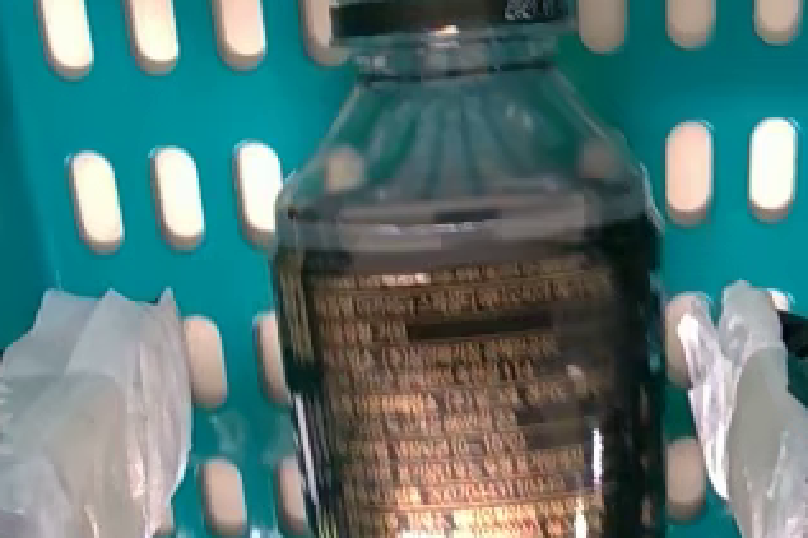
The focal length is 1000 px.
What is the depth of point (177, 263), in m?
0.218
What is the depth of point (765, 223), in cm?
21.4
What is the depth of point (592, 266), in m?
0.148
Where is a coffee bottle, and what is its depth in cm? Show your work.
Location: (483, 393)
Edges: (286, 377), (658, 369)
Apparent size = sqrt((658 - 286)**2 + (377 - 369)**2) = 372 px
Actual size ~ 6.0 cm
Distance = focal length * actual size / apparent size = 1000 * 6.0 / 372 = 16.1 cm
